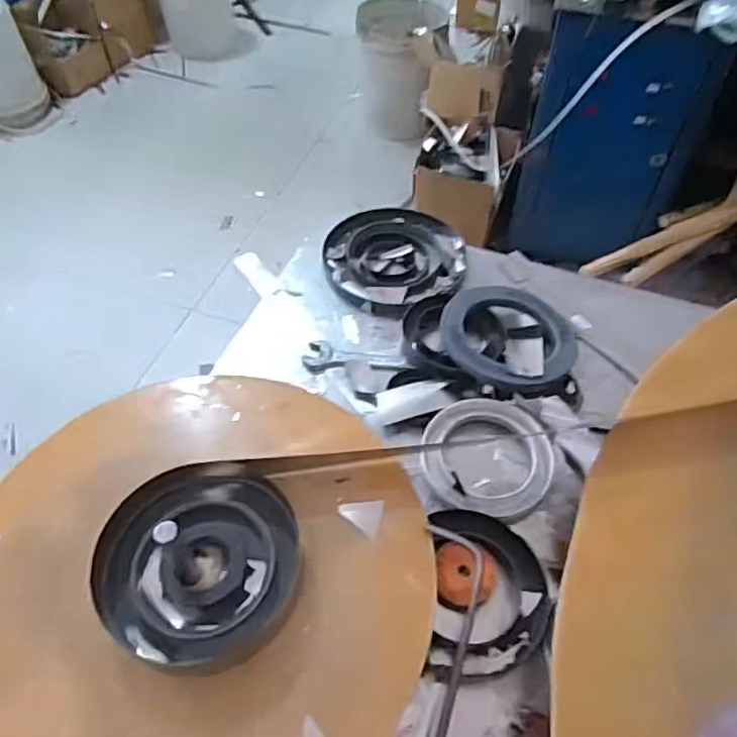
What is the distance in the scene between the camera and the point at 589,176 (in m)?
1.621

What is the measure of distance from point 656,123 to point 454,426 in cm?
124.9

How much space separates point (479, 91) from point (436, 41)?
30.9cm

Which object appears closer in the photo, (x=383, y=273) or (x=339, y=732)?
(x=339, y=732)

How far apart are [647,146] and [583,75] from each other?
0.257 metres

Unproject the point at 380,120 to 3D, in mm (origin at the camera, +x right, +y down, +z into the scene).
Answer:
(42, -887, 2192)

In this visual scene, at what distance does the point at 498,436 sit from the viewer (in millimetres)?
659

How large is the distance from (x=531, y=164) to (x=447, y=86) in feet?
1.357

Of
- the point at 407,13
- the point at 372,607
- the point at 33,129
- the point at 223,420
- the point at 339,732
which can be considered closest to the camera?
the point at 339,732

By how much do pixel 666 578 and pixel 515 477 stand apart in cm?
16.5

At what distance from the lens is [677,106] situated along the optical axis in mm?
1482

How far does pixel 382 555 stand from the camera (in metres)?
0.523

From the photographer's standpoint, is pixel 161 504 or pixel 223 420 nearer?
pixel 161 504

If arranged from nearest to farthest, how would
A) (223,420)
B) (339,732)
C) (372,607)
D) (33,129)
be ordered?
(339,732)
(372,607)
(223,420)
(33,129)

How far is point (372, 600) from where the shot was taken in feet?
1.644

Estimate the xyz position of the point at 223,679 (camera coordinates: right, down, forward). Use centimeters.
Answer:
(-10.9, 23.4, 46.1)

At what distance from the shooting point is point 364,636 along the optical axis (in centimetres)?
48.3

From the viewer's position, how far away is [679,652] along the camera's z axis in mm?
483

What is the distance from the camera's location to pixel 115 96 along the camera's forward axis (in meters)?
2.561

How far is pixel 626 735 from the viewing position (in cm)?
44.2

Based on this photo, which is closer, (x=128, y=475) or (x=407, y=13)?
(x=128, y=475)

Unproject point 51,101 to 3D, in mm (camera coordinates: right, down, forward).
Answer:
(-1241, -1047, 2403)

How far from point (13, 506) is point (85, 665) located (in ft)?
0.521
